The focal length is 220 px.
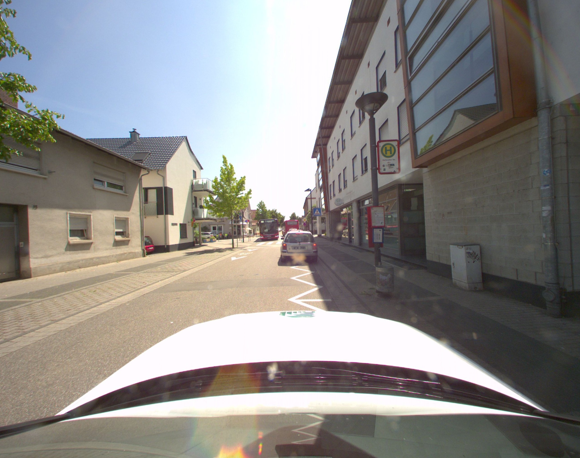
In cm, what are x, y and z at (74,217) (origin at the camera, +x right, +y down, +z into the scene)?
(-1010, -52, 1045)

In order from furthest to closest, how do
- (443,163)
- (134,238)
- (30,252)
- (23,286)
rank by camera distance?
1. (134,238)
2. (30,252)
3. (23,286)
4. (443,163)

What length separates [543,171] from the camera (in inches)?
130

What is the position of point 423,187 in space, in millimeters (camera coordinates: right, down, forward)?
(4082, -1257, 6579)

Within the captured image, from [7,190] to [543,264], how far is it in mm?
14753

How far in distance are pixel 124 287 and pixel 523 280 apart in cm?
967

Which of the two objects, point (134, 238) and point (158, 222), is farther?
point (158, 222)

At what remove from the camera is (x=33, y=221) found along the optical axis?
28.6ft

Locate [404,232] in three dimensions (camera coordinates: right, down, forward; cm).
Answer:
(491, 13, 930)

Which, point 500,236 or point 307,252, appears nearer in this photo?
point 500,236

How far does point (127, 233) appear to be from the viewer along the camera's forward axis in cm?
1373

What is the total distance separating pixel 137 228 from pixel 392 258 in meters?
15.4

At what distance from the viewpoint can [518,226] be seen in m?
3.84

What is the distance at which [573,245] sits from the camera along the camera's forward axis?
3.25 m

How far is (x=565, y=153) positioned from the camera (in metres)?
3.24

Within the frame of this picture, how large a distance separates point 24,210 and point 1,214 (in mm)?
573

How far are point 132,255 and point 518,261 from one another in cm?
1727

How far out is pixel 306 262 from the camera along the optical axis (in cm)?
995

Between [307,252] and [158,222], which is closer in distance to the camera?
[307,252]

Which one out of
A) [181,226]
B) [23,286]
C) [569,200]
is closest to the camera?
[569,200]

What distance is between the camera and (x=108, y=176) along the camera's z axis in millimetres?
12474

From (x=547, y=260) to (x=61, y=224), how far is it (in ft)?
50.2

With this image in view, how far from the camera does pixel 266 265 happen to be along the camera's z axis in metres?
9.31
